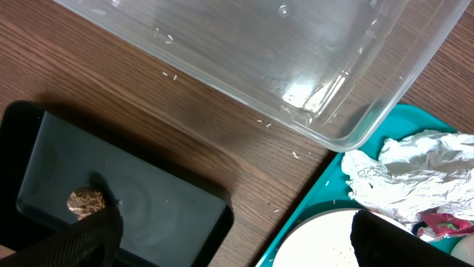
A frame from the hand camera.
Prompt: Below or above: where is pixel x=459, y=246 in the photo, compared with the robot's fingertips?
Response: below

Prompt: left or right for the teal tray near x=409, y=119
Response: right

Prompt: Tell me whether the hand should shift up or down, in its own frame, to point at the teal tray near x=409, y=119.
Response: down

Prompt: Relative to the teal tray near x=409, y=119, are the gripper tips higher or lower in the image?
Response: lower

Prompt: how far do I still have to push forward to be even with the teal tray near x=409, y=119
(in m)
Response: around 0.175 m

